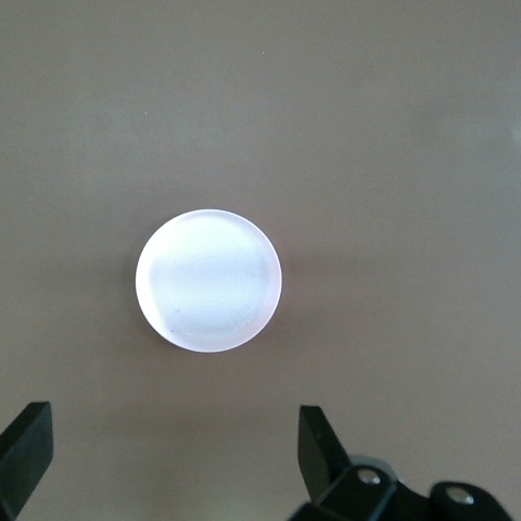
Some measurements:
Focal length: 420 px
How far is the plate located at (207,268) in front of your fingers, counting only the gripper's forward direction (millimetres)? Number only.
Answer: 381
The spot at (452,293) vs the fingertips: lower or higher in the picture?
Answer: Higher
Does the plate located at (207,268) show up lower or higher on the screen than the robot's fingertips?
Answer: Higher
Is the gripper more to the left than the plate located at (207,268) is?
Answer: Yes
